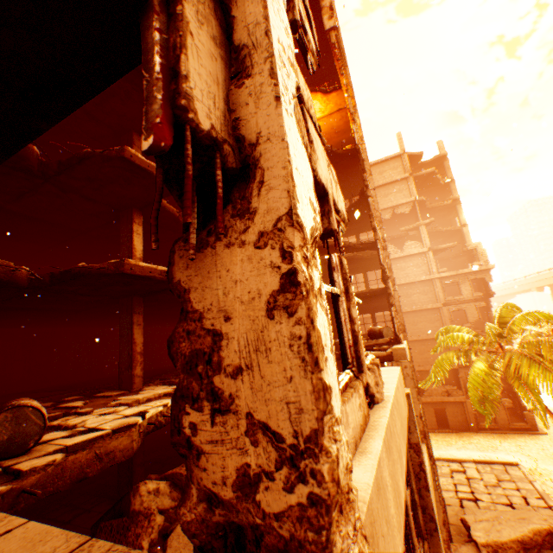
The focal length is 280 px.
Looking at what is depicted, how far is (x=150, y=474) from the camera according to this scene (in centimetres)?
623

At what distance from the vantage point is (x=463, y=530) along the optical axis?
1366cm

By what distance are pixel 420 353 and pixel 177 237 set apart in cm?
2829

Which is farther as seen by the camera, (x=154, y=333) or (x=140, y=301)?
(x=154, y=333)

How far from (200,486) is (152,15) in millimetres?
1580

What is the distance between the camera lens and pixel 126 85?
27.3ft

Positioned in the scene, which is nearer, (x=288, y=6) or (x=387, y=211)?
(x=288, y=6)

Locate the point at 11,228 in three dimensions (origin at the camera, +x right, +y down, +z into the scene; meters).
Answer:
(-9.20, -1.67, 9.60)

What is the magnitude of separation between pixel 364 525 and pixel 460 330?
64.8 feet

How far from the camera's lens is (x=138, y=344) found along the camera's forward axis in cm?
841

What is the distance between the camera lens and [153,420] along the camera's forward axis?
185 inches

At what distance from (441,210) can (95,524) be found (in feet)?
136

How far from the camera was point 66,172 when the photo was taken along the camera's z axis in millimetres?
7234

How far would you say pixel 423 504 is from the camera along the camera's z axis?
4668 mm

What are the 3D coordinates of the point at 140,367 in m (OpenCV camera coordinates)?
(-4.09, 2.74, 8.31)

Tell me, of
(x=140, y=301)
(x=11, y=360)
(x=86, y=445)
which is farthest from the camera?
(x=11, y=360)

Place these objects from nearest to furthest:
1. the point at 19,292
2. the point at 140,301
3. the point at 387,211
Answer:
the point at 19,292 → the point at 140,301 → the point at 387,211

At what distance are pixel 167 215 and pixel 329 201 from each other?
8.51m

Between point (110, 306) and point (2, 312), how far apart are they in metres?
2.89

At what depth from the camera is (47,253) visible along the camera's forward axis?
12.1 m

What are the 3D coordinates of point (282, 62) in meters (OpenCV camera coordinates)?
(0.02, -0.91, 1.17)

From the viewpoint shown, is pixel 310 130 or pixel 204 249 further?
pixel 310 130

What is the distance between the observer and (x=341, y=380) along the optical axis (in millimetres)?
2076
